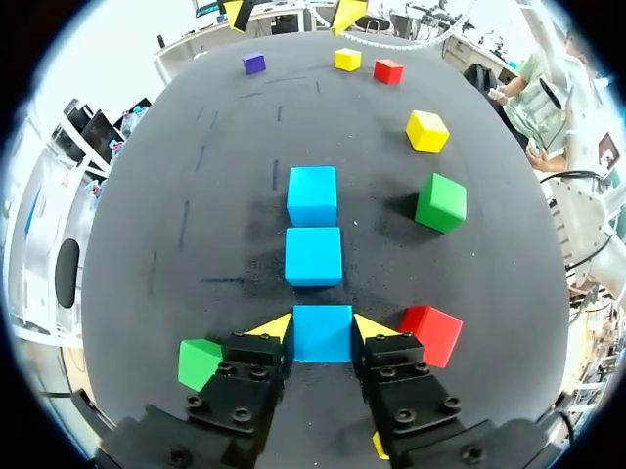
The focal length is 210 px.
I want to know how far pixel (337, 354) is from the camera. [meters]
0.096
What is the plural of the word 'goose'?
Geese
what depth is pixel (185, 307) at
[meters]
0.126
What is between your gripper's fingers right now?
A light blue cube is between the gripper's fingers.
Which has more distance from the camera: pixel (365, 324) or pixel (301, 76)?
pixel (301, 76)
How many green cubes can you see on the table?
There are two green cubes on the table.
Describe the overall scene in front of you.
A dark table holds colourful cubes in blue, green, red, yellow and purple, with three light blue ones lined up in the middle. Black gripper fingers with yellow tips reach in from the bottom edge. A bright, cluttered room with desks and equipment is visible around the table, and a person is partly in view on the right.
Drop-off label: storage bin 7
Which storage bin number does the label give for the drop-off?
The label gives storage bin 7.
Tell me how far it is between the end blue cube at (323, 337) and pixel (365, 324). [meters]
0.024
